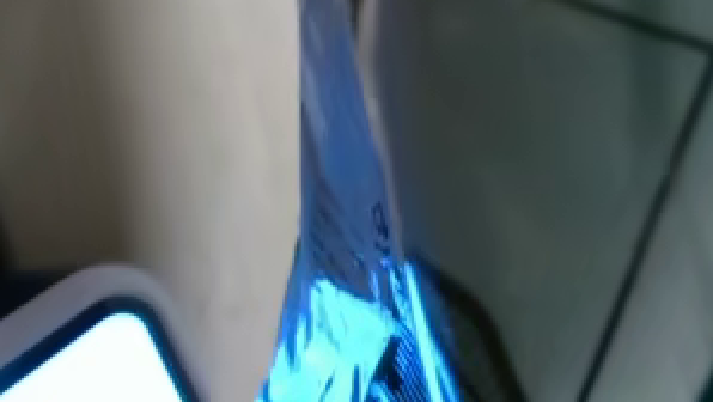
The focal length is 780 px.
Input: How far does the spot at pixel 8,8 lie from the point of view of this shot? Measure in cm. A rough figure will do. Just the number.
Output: 28
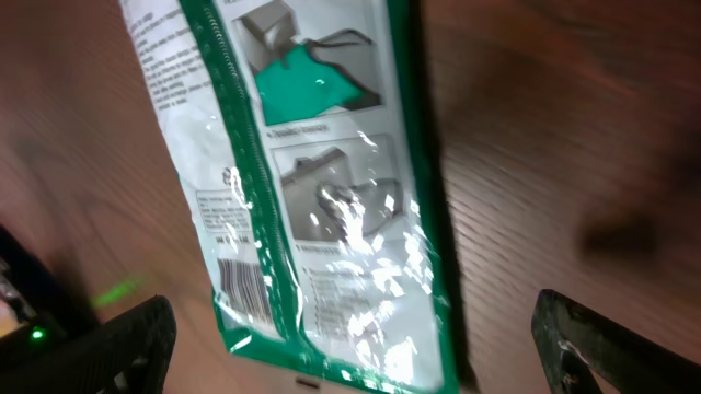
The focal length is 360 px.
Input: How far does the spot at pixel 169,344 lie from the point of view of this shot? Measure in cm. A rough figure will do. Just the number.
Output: 9
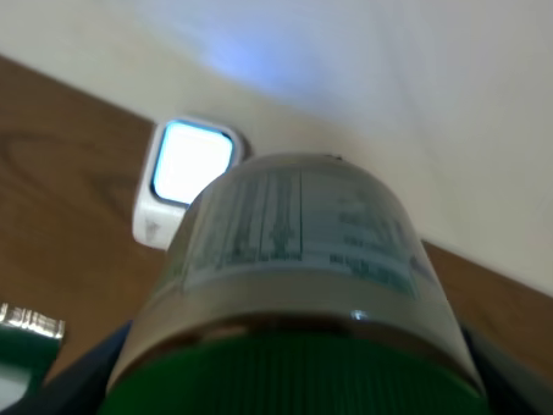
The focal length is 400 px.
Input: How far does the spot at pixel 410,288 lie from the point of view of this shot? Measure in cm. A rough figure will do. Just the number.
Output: 7
